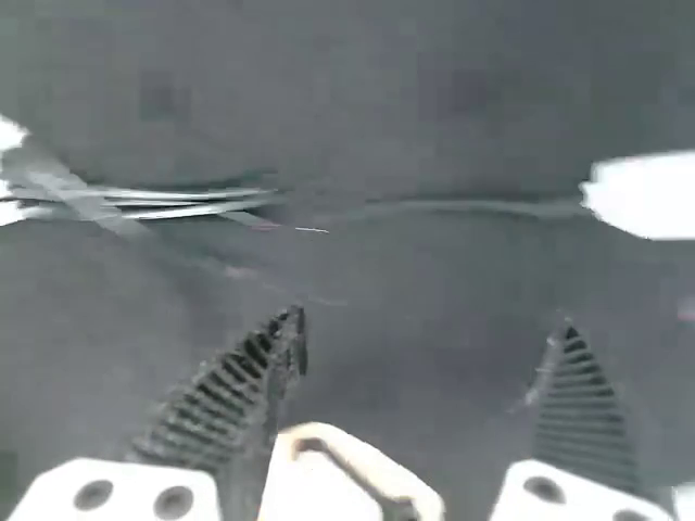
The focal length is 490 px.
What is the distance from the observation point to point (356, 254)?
23.9 cm

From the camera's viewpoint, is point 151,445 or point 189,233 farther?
point 189,233

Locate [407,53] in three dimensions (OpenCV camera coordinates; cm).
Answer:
(2.2, -9.3, 22.2)

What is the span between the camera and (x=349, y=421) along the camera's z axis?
0.259 meters

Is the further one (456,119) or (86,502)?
(456,119)

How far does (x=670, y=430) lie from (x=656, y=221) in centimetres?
11.7

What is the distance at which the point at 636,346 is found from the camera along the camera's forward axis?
256mm

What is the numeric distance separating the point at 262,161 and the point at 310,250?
4.7 centimetres

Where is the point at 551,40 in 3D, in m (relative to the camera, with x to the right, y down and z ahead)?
(0.087, -0.100, 0.223)

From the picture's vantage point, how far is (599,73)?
0.227 meters

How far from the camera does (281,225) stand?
235 mm

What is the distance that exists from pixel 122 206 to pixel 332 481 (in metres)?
0.177

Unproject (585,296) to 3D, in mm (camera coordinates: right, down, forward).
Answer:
(115, 18, 250)

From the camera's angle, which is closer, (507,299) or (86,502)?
(86,502)

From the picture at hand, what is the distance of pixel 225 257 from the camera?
0.777ft

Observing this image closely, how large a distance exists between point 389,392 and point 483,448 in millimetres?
62

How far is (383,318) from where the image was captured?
0.810 feet

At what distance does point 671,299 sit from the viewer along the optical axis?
252 mm

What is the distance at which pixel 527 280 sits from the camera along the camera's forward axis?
9.70 inches

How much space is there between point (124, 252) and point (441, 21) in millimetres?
181

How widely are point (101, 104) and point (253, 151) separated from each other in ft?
0.228
